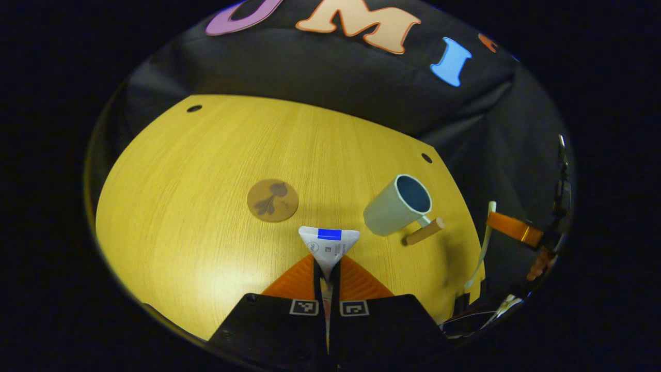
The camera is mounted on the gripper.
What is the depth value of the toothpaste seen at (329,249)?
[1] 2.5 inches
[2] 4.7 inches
2
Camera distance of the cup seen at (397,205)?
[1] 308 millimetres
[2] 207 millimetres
2
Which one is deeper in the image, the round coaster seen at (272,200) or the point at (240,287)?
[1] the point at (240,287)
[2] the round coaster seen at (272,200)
2
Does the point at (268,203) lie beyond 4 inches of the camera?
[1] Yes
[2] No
1
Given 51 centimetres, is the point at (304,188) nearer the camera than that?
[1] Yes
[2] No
1
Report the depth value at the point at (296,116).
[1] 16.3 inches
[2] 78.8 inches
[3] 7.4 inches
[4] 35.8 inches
1
